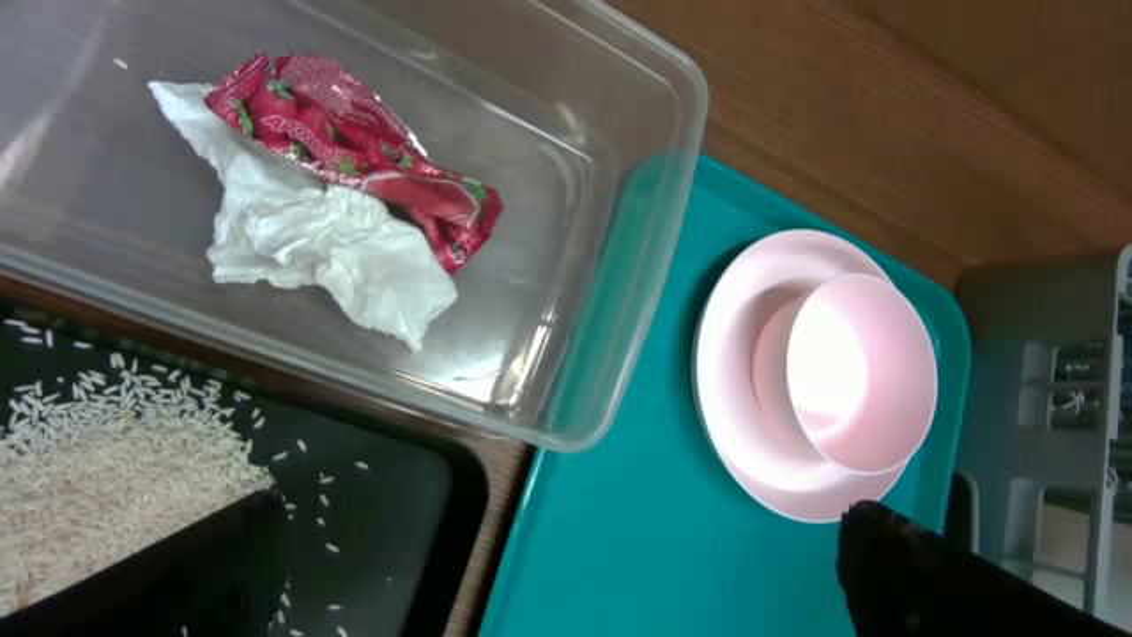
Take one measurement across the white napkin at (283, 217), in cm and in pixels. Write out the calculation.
True size ≈ 5.7 cm
Opposite edges: (240, 282), (312, 176)
Size in the image = √((312 - 240)² + (282 - 176)²) = 128 px
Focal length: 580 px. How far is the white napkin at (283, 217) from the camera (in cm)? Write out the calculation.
Depth = focal length × true size / size in the image = 580 × 5.7 / 128 = 25.8 cm
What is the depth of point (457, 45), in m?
0.309
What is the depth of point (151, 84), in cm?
26.1
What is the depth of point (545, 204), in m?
0.336
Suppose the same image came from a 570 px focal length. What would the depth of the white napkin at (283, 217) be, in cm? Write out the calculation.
Depth = focal length × true size / size in the image = 570 × 5.7 / 128 = 25.4 cm
